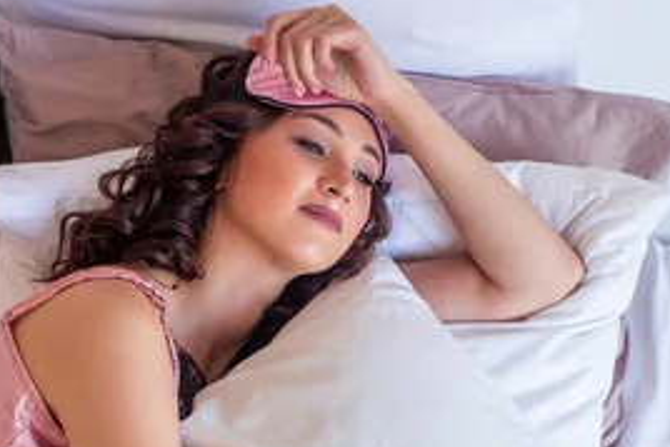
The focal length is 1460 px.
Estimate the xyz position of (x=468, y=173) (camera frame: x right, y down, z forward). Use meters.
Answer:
(0.12, -0.05, 1.33)

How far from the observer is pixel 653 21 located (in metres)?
1.61

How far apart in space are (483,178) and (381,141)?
10 cm

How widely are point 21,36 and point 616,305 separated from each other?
657 millimetres

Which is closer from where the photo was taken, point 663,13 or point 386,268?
point 386,268

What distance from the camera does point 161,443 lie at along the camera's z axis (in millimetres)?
1119

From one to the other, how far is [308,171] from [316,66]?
9 cm

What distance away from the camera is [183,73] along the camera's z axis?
1462 millimetres

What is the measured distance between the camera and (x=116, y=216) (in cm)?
133

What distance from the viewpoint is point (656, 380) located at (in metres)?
1.48

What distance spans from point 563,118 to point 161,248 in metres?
0.43

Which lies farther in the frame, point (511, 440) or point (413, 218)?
point (413, 218)

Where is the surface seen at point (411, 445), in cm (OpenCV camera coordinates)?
(6, 17, 111)

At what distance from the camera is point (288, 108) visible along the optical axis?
1.30m

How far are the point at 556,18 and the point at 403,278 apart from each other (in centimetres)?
35

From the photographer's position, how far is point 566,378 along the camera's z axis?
1321 millimetres

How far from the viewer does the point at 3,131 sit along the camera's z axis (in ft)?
5.80

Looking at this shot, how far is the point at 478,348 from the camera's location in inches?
51.8

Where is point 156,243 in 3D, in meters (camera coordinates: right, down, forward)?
(-0.16, 0.02, 1.30)

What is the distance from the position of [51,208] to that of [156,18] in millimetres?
238

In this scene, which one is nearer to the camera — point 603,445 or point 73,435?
point 73,435
